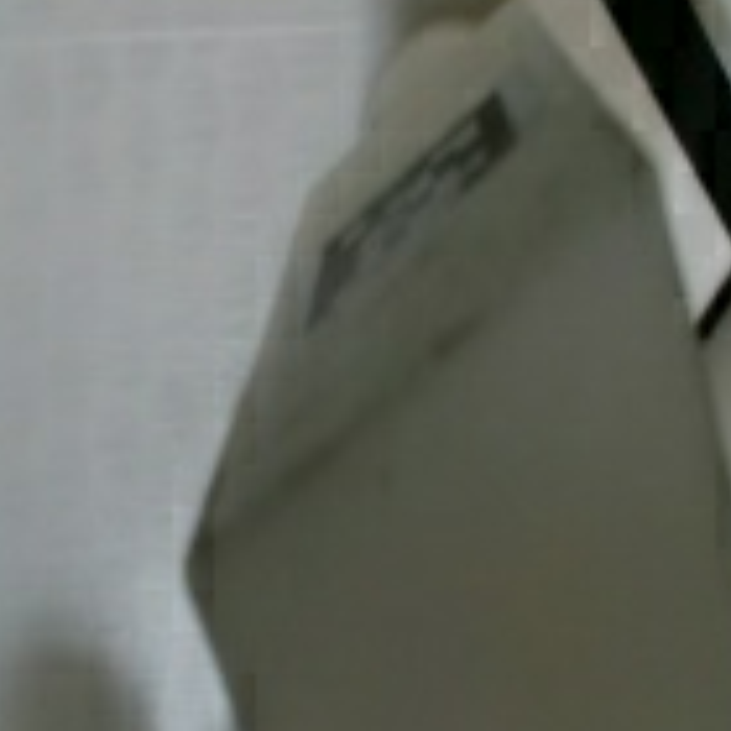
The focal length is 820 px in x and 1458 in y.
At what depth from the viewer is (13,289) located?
138 millimetres

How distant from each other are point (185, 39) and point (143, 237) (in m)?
0.02

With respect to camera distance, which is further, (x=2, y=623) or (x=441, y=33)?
(x=2, y=623)

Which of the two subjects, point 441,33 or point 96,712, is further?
point 96,712

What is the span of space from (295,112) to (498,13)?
0.03m

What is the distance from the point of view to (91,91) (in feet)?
0.43

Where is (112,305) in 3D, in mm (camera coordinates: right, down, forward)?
(-42, -6, 138)

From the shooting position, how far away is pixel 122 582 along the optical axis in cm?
14.7

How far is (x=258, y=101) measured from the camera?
13.1 centimetres

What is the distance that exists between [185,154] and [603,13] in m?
0.07

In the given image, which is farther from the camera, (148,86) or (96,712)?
(96,712)

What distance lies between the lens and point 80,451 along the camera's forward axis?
143 millimetres

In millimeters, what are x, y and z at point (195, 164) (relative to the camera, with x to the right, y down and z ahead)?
(-27, -18, 133)

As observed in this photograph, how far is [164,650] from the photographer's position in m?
0.15

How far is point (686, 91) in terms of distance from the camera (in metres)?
0.13

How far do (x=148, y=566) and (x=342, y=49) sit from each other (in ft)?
0.20

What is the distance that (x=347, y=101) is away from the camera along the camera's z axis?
0.13 m

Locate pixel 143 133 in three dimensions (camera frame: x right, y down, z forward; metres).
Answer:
(-0.035, -0.021, 0.132)

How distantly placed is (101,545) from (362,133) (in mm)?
62

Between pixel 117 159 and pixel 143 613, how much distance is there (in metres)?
0.05

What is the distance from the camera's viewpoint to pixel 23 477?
5.67 inches
